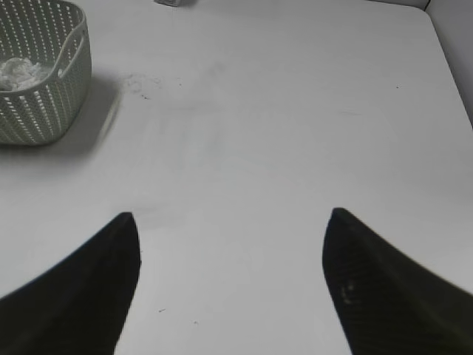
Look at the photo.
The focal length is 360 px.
fingers to the basket at [45, 31] forward along the gripper's pointing direction	349 millimeters
wrist image vertical delta from the tool axis to the basket at [45, 31]	Up by 38 millimeters
lateral gap from the fingertips to the basket at [45, 31]	Left by 209 millimeters
